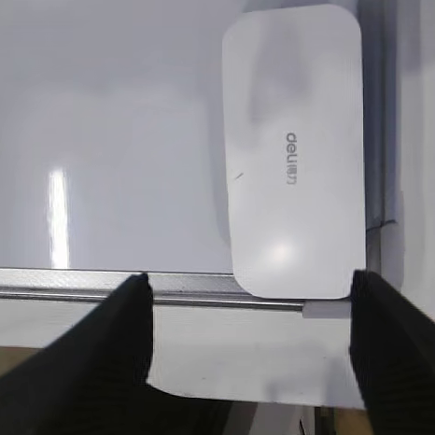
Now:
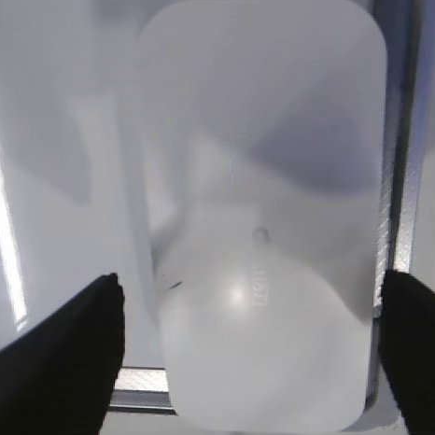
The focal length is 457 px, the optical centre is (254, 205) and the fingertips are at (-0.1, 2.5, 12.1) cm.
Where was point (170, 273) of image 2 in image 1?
[235, 167]
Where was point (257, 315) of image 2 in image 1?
[290, 191]
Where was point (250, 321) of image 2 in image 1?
[285, 196]
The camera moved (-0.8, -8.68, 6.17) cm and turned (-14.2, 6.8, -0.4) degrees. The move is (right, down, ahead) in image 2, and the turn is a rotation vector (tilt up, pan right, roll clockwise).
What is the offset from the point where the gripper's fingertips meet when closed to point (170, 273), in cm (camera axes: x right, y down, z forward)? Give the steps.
In image 1: (235, 167)
Lens distortion: small
Without the rotation = (235, 167) rotated by (14.2, -6.8, 0.4) degrees = (178, 46)
Parallax in y = 46 − 273 = -227 px
Pixels from centre = 46 − 205 = -159 px
Depth = (focal length × move down − pixels from centre × move ahead) ÷ parallax = (457 × (-8.68) − (-159) × 6.17) ÷ (-227) = (-3966.76 − (-981.03)) ÷ (-227) = -2985.73 ÷ (-227) = 13.2 cm
Right of the camera = (x − centre x) × depth ÷ focal length = (170 − 254) × 13.2 ÷ 457 = -2.4 cm
Down from the camera = (y − centre y) × depth ÷ focal length = (273 − 205) × 13.2 ÷ 457 = 2.0 cm
From the fingertips = (right, down, depth) − fingertips = (-2.4, 2.0, 13.2) − (-0.1, 2.5, 12.1) = (-2.3, -0.5, 1.1) cm
Is that point where the fingertips would close? maybe
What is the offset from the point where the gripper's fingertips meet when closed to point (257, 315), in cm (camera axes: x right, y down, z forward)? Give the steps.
In image 1: (290, 191)
Lens distortion: small
Without the rotation = (290, 191) rotated by (14.2, -6.8, 0.4) degrees = (236, 74)
Parallax in y = 74 − 315 = -241 px
Pixels from centre = 74 − 205 = -131 px
Depth = (focal length × move down − pixels from centre × move ahead) ÷ parallax = (457 × (-8.68) − (-131) × 6.17) ÷ (-241) = (-3966.76 − (-808.27)) ÷ (-241) = -3158.49 ÷ (-241) = 13.1 cm
Right of the camera = (x − centre x) × depth ÷ focal length = (257 − 254) × 13.1 ÷ 457 = 0.1 cm
Down from the camera = (y − centre y) × depth ÷ focal length = (315 − 205) × 13.1 ÷ 457 = 3.2 cm
From the fingertips = (right, down, depth) − fingertips = (0.1, 3.2, 13.1) − (-0.1, 2.5, 12.1) = (0.2, 0.7, 1.0) cm
Is that point where the fingertips would close? maybe
